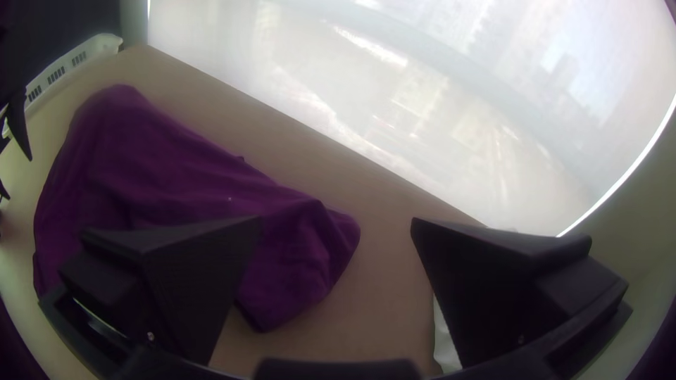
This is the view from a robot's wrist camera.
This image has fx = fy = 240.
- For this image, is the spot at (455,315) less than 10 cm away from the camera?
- Yep
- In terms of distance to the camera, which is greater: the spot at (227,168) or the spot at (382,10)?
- The spot at (382,10)
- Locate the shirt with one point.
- (175,172)
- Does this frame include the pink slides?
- Nope
